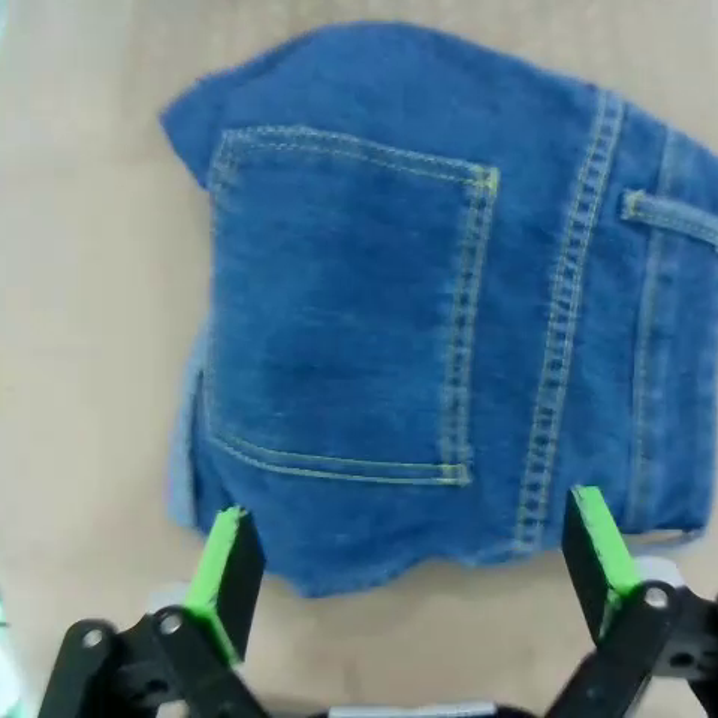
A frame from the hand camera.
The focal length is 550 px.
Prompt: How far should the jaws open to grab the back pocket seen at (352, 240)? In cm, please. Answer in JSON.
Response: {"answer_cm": 10.3}

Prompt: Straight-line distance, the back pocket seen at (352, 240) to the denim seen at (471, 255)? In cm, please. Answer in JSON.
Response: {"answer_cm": 4.9}

